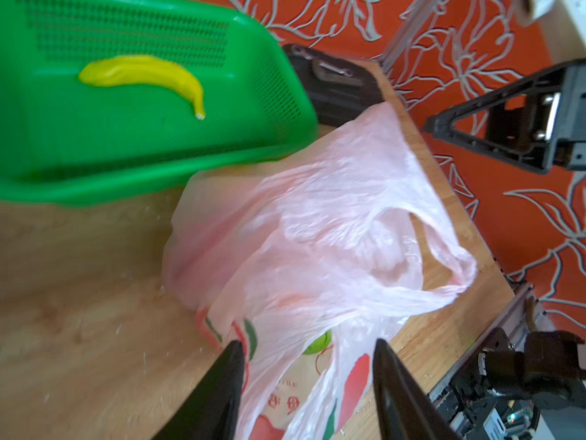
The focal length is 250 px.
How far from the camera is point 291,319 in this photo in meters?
0.156

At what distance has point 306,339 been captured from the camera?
0.502 feet

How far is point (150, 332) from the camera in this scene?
28.4 centimetres

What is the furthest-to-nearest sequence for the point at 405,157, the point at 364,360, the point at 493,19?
the point at 493,19, the point at 405,157, the point at 364,360

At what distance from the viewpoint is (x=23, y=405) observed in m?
0.234

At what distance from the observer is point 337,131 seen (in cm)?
21.0

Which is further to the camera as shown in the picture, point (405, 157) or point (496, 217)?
point (496, 217)

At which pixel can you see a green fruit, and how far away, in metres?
(318, 343), 0.160 metres

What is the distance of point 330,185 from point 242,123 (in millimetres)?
308

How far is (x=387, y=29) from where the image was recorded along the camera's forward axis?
0.690 m

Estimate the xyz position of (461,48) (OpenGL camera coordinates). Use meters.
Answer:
(0.447, 0.423, -0.612)

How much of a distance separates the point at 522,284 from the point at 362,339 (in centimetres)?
69.8

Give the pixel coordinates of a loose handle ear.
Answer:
[444, 259]

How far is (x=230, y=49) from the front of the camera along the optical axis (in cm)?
43.0

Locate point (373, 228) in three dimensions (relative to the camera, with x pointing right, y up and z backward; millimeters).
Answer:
(68, -7, -203)

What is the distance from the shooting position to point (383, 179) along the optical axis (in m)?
0.192

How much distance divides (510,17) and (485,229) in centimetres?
48.2

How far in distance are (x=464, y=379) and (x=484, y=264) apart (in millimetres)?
268

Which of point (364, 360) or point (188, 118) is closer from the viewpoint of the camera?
point (364, 360)
